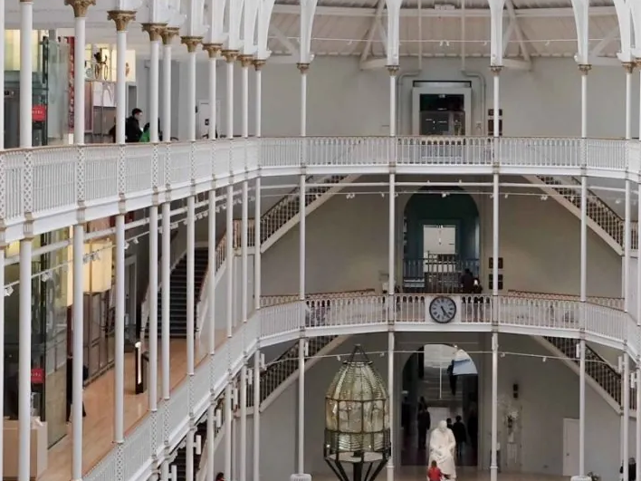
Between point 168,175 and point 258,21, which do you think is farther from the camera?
point 258,21

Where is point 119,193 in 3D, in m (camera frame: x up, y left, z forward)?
(0.71, 2.97, 23.07)

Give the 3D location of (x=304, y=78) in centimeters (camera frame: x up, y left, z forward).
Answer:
(452, 43, 4277)

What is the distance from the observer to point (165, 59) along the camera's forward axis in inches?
1266

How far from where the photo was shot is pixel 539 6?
48955 millimetres

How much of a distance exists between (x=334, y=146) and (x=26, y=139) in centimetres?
2417

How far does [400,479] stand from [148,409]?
1883 cm

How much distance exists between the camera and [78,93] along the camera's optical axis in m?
20.2

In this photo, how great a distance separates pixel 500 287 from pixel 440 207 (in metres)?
5.70

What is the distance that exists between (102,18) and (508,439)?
21023 millimetres

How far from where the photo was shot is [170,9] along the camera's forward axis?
2728 cm

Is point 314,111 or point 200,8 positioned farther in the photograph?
point 314,111

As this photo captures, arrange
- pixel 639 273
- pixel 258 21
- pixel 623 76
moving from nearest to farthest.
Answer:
pixel 639 273 < pixel 258 21 < pixel 623 76

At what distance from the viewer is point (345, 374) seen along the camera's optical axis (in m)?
36.4

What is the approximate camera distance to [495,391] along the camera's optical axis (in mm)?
37223

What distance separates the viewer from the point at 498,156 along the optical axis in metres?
41.8

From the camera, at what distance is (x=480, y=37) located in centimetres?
4937

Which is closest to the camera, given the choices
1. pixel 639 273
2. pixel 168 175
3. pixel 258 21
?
pixel 168 175

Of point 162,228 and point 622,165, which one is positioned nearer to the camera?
point 162,228

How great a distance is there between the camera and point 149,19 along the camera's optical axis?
26.9m

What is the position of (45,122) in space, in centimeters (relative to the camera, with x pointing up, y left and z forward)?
(227, 525, 2987)

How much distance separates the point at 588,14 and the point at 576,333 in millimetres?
9391

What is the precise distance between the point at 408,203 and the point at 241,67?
796 centimetres
